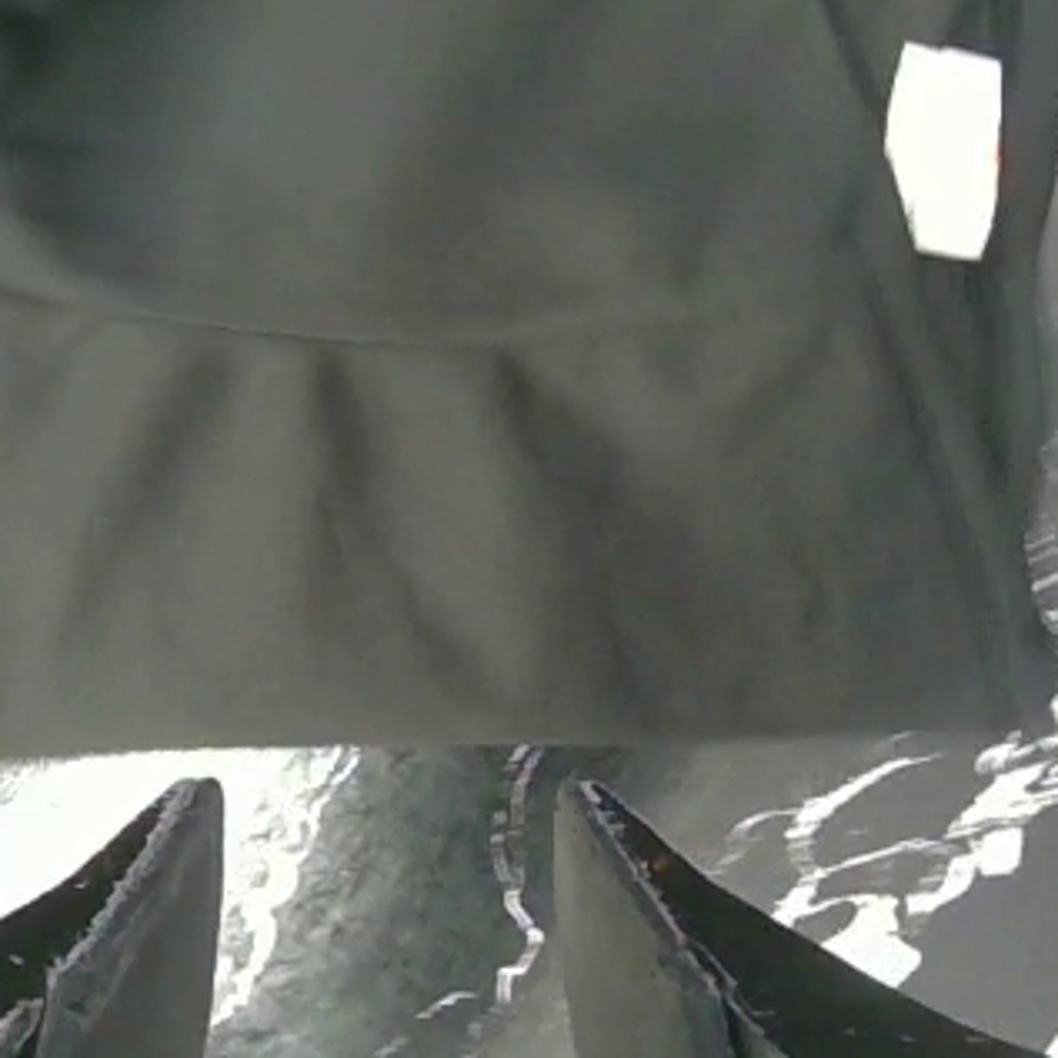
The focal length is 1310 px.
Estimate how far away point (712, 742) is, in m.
0.276
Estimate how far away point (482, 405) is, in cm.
25.8
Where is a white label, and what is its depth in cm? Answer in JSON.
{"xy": [946, 91], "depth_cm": 24.5}
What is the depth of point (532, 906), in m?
0.284
